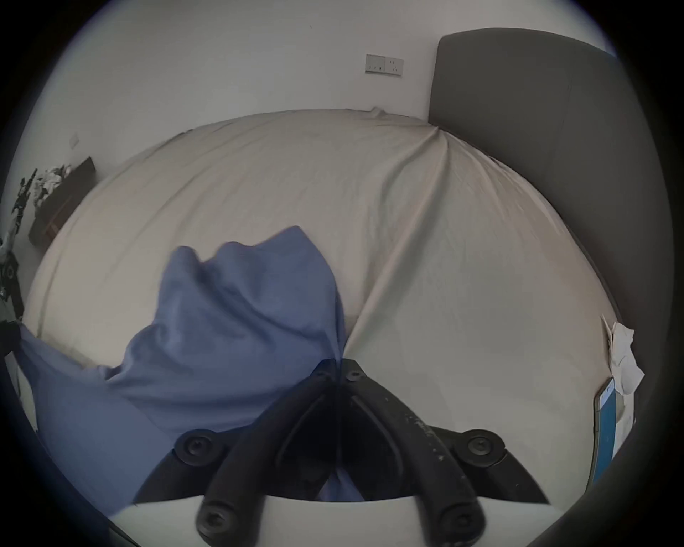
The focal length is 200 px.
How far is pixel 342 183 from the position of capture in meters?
0.246

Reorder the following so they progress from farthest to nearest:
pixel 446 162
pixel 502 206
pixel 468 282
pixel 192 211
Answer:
pixel 446 162 > pixel 502 206 > pixel 192 211 > pixel 468 282

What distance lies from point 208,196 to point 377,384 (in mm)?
301

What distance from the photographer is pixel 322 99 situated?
0.714 meters

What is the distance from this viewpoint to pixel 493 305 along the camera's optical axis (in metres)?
0.142

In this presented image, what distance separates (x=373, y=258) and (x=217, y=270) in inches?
5.22

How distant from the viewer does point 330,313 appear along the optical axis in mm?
133

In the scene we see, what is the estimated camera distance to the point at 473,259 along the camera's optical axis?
17.3 centimetres

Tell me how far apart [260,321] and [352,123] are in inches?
24.80

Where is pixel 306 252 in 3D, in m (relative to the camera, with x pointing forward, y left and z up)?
(0.166, 0.030, 0.018)

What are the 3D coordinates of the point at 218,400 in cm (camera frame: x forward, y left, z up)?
(9.8, 7.9, -8.1)

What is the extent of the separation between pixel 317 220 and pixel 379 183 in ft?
0.374

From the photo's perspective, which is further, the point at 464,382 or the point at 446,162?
the point at 446,162

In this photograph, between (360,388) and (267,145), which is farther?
(267,145)

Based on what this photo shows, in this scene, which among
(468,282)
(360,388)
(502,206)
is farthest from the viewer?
(502,206)

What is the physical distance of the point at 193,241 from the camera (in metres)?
0.178

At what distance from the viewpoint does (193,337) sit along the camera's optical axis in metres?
0.118

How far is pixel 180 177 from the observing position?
0.291m

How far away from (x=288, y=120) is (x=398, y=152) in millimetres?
468

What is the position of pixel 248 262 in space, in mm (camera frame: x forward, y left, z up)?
(154, 77, 10)

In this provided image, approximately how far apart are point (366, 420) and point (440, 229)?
0.196m

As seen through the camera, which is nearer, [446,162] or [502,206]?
[502,206]

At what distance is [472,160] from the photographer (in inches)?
14.91
